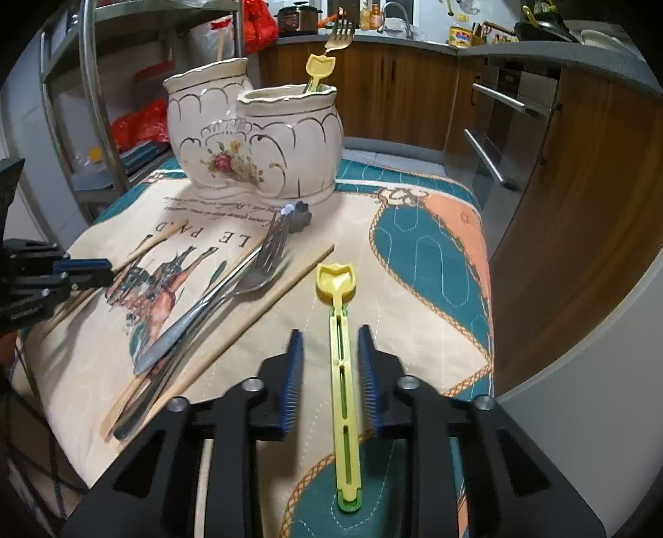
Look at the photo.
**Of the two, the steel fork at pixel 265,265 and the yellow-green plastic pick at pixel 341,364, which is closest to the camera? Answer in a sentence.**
Out of the steel fork at pixel 265,265 and the yellow-green plastic pick at pixel 341,364, closest to the camera is the yellow-green plastic pick.

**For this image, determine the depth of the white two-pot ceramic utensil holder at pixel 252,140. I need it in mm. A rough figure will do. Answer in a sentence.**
Relative to the camera, the white two-pot ceramic utensil holder at pixel 252,140 sits at a depth of 163 mm.

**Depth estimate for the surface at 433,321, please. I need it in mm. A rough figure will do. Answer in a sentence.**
The depth at the surface at 433,321 is 138 mm.

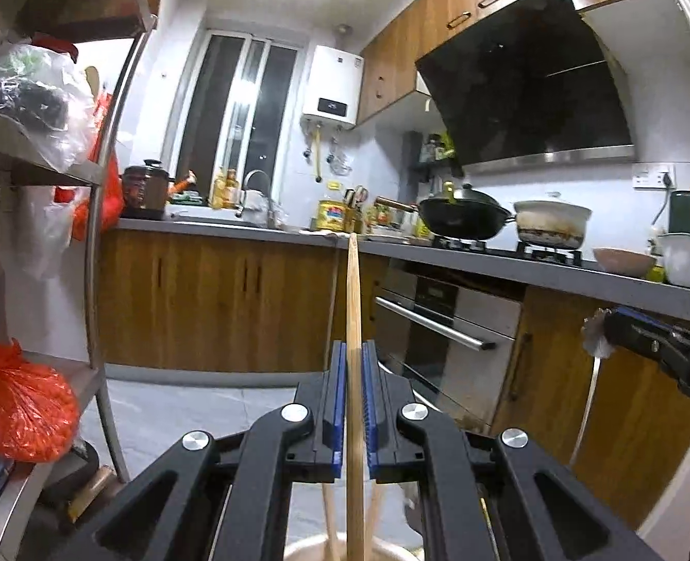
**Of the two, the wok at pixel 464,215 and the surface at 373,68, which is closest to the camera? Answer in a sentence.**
Out of the wok at pixel 464,215 and the surface at 373,68, closest to the camera is the wok at pixel 464,215.

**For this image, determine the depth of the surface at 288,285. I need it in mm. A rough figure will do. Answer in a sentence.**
Relative to the camera, the surface at 288,285 sits at a depth of 1475 mm.

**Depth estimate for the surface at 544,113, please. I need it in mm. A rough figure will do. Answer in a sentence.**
The depth at the surface at 544,113 is 857 mm.

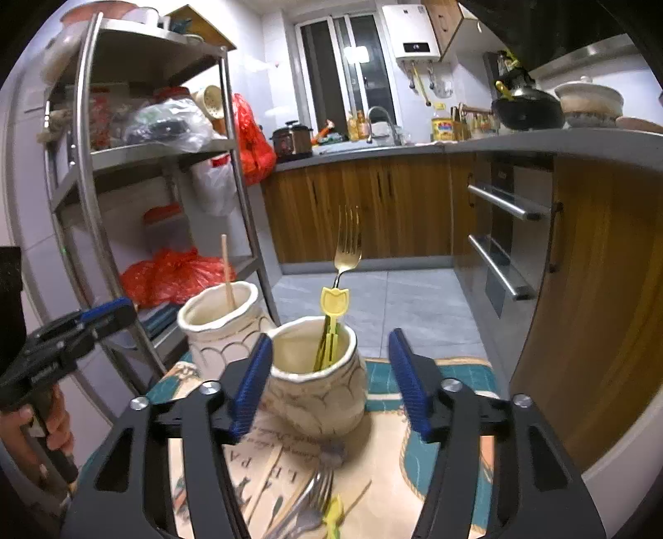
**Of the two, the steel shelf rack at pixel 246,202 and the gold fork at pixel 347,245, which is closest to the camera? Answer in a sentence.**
Out of the steel shelf rack at pixel 246,202 and the gold fork at pixel 347,245, closest to the camera is the gold fork.

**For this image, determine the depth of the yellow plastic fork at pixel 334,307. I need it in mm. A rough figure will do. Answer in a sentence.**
Relative to the camera, the yellow plastic fork at pixel 334,307 sits at a depth of 214 mm.

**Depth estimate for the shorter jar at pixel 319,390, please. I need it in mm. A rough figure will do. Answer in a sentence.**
The depth at the shorter jar at pixel 319,390 is 175 mm.

